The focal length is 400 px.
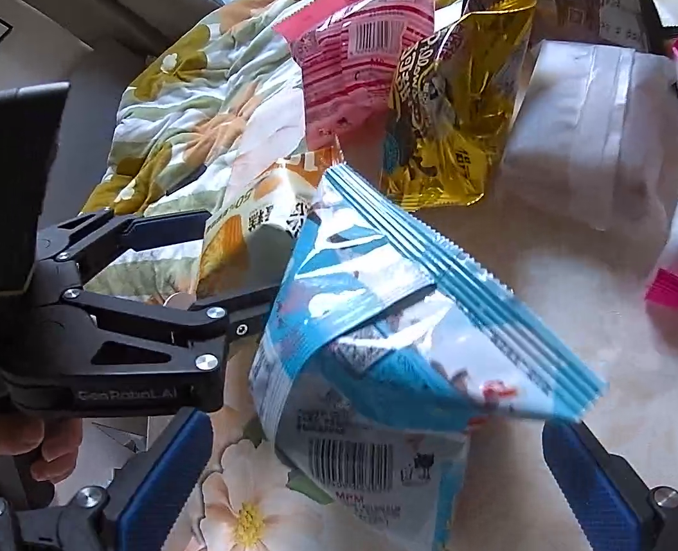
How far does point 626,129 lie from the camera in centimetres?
12.1

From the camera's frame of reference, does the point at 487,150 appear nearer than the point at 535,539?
No

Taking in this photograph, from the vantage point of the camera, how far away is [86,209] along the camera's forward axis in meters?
0.88

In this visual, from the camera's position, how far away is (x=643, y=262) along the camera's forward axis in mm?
130

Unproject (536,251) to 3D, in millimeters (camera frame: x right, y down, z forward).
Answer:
(89, -12, 163)

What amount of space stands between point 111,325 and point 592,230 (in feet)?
0.68

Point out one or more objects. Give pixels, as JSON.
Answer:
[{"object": "blue packet", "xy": [393, 350]}]

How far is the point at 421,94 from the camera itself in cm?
16.4

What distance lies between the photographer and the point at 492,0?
6.51 inches

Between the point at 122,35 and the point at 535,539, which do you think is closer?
the point at 535,539

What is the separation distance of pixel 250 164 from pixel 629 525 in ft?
1.16

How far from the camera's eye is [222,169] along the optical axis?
31.18 inches

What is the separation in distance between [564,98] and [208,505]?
31.3 centimetres

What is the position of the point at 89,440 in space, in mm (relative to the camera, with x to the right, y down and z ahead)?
(-788, 488, 962)

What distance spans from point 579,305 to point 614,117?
0.08 metres

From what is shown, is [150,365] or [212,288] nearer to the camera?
[150,365]

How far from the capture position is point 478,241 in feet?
0.60

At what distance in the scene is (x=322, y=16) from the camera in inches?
8.41
